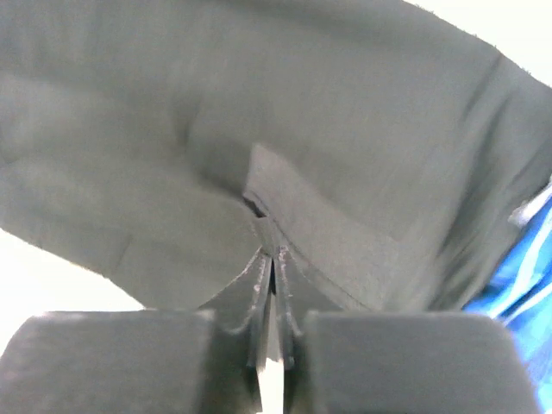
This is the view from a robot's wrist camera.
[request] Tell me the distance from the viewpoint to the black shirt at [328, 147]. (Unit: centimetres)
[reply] Approx. 28.8 centimetres.
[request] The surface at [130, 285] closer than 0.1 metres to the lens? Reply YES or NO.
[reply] NO.
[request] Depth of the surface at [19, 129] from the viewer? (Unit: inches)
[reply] Approx. 10.5 inches.
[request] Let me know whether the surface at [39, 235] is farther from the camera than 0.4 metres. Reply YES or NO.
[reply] NO.
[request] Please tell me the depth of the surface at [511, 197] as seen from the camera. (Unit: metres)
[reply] Approx. 0.310 metres.
